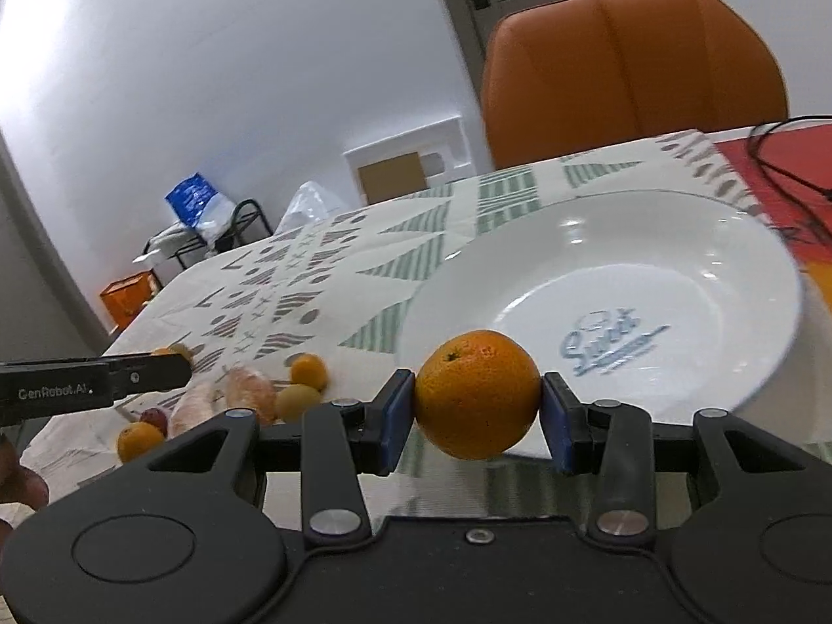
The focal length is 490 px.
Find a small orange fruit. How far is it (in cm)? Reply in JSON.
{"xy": [478, 388], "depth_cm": 12.2}
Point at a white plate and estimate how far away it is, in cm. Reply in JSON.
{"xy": [664, 302], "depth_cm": 25.7}
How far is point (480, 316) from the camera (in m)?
0.29
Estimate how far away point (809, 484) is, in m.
0.06
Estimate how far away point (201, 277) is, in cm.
55.2
